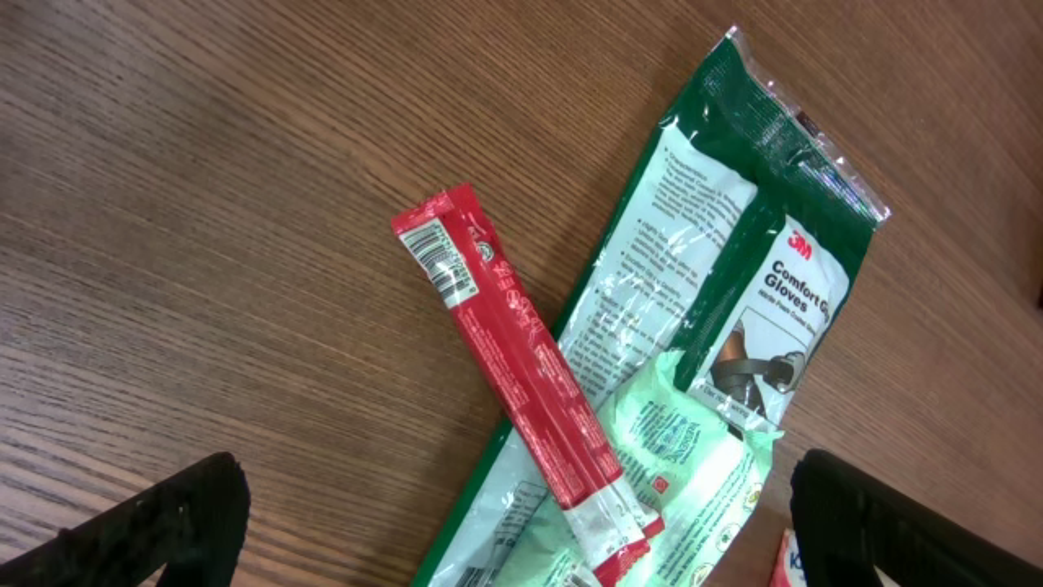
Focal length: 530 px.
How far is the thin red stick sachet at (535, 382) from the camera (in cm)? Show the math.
Physical size ≈ 2.7 cm
Opposite edges: (503, 402), (566, 365)
Apparent size = √((566 − 503)² + (402 − 365)²) = 73 px
Depth = focal length × physical size / apparent size = 530 × 2.7 / 73 = 19.6 cm
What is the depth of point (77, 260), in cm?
16.0
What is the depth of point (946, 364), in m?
0.315
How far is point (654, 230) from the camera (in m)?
0.219
